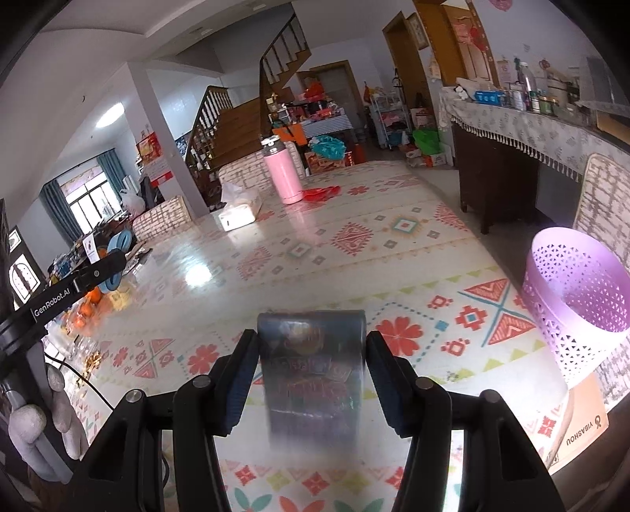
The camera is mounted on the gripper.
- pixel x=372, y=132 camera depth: 3.86 meters
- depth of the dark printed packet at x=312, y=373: 0.11 meters
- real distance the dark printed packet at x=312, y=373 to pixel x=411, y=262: 0.25 meters
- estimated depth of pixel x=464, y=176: 1.40 meters
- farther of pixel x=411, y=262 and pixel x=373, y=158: pixel x=373, y=158
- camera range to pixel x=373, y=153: 3.48 meters
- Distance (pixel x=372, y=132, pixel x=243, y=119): 2.36 meters
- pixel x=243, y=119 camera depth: 3.52 meters
